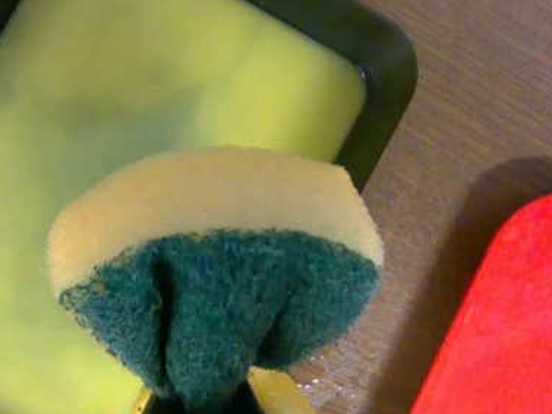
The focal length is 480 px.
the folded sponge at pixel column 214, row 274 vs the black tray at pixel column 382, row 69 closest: the folded sponge
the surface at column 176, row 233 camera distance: 5.9 cm
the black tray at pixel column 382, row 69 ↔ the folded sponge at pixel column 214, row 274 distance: 19.2 cm
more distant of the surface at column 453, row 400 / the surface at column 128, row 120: the surface at column 453, row 400
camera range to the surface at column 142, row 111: 22.7 cm
